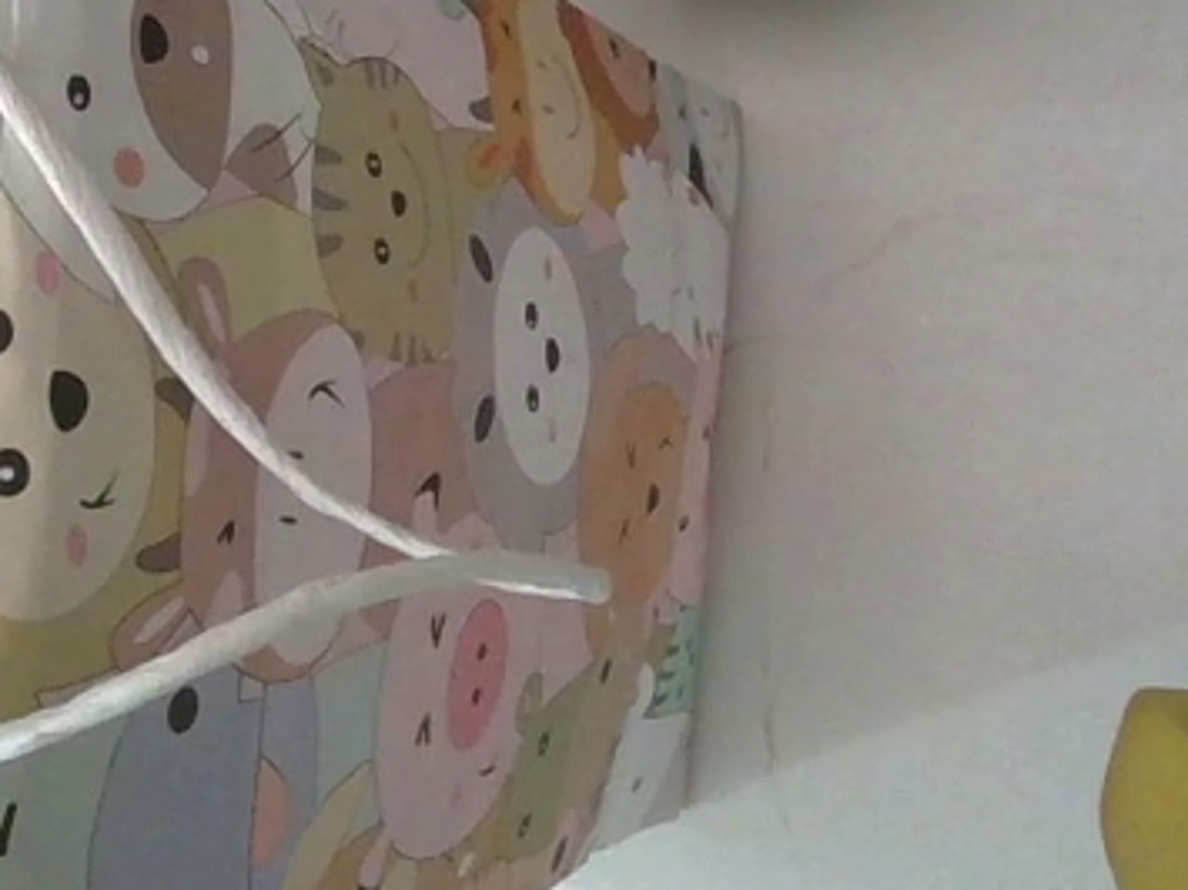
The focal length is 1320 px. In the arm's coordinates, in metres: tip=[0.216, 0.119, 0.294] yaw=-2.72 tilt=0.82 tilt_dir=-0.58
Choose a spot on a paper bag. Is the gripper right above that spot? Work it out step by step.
Paper bag: at (363, 349)
Where the gripper would land: (1024, 597)
Offset right in the image: about -0.070 m
Offset up in the image: about 0.045 m
Image right, in the arm's axes = (cos(yaw), sin(yaw)) = (cos(-2.72), sin(-2.72)) = (-0.912, -0.409)
Image up, in the arm's axes = (-sin(yaw), cos(yaw)) = (0.409, -0.912)
Move = offset right * image right + offset up * image up = -0.070 * (-0.912, -0.409) + 0.045 * (0.409, -0.912) = (0.082, -0.012) m
Target = tip + move = (0.216, 0.119) + (0.082, -0.012) = (0.298, 0.107) m
Length of the move = sqrt(0.082^2 + (-0.012)^2) = 0.083 m
Lined up (within 0.02 m)? 0.083 >= 0.02, so no
